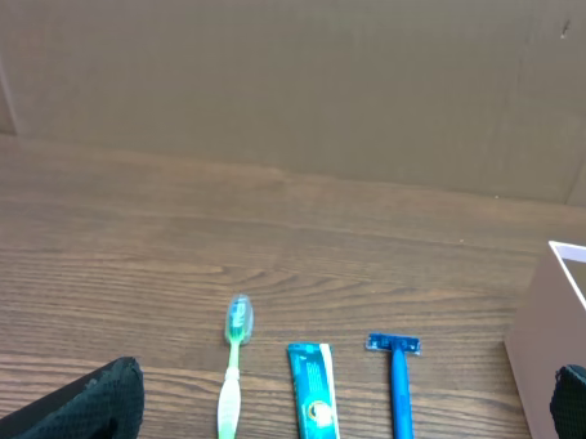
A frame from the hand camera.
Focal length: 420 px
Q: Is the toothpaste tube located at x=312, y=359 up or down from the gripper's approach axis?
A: down
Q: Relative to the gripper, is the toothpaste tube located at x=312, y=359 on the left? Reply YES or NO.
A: YES
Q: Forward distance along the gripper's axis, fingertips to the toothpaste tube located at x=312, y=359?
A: 0.159m
